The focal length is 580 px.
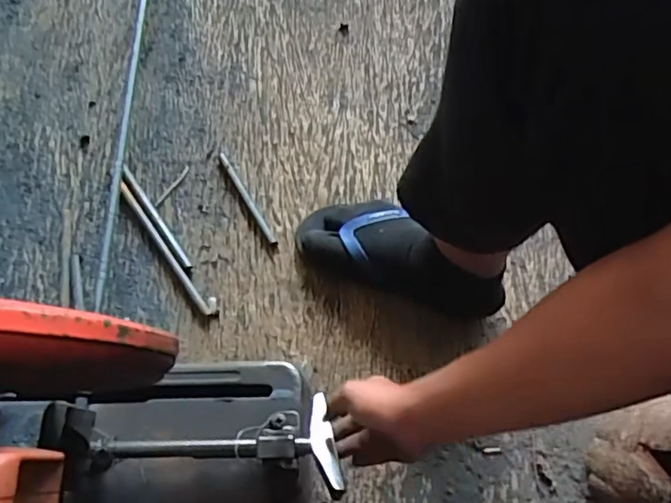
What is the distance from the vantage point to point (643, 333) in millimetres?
336

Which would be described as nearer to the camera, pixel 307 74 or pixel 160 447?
pixel 160 447

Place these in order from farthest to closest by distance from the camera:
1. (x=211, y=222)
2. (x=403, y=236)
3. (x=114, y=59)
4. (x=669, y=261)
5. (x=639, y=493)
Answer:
(x=114, y=59), (x=211, y=222), (x=403, y=236), (x=639, y=493), (x=669, y=261)

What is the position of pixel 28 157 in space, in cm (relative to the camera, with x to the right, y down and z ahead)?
(-43.0, -13.1, 81.6)

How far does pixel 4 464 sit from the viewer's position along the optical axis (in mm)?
227

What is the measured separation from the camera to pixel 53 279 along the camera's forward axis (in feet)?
2.481

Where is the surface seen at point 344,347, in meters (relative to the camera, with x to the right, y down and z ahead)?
(0.011, 0.116, 0.709)

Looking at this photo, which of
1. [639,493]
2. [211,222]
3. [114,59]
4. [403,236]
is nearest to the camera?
[639,493]

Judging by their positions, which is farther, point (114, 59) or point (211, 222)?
point (114, 59)

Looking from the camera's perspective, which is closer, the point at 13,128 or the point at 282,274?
the point at 282,274

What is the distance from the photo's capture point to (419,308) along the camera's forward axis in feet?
2.328

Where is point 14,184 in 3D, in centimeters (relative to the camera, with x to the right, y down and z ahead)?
(-44.4, -9.3, 80.6)

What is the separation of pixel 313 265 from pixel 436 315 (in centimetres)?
16.1

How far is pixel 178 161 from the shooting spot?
0.805 m

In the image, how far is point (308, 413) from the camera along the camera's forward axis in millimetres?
617

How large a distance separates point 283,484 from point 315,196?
36.3cm

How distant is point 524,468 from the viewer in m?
0.654

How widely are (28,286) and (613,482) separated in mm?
722

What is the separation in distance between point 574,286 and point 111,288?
1.899ft

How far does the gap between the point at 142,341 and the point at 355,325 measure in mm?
380

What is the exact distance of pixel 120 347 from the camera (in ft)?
1.152

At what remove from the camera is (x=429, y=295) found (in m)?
0.671

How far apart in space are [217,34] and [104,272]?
389 millimetres
